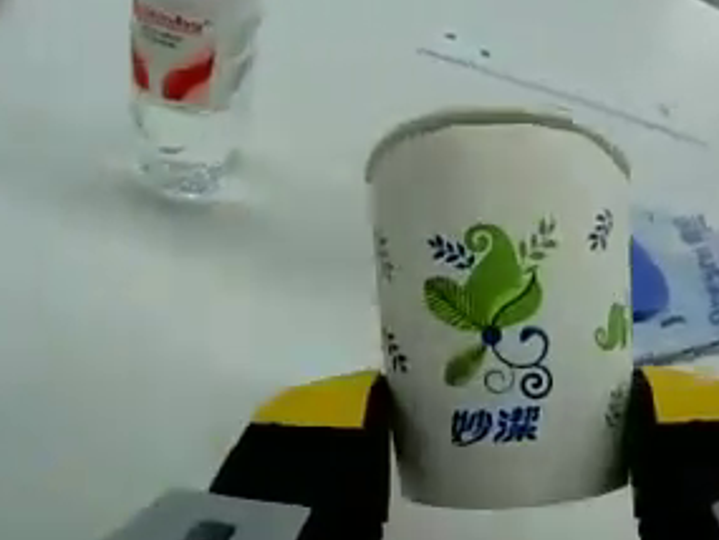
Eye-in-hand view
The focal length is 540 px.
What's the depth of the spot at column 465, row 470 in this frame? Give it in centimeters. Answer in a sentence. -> The spot at column 465, row 470 lies at roughly 9.8 cm from the camera.
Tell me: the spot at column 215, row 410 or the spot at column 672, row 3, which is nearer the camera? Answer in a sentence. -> In this photo, of the spot at column 215, row 410 and the spot at column 672, row 3, the one closer to the camera is the spot at column 215, row 410.
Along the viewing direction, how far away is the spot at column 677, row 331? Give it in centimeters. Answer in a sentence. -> Relative to the camera, the spot at column 677, row 331 sits at a depth of 26.4 cm.
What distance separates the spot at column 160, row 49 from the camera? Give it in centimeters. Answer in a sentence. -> From the lens, the spot at column 160, row 49 is about 19.0 cm away.
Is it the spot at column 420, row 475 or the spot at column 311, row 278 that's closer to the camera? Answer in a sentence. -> Depth-wise, of the spot at column 420, row 475 and the spot at column 311, row 278, the nearer is the spot at column 420, row 475.
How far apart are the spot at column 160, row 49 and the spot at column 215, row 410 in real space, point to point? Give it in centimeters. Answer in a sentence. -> Measured in 3D, the distance from the spot at column 160, row 49 to the spot at column 215, row 410 is 14.1 cm.
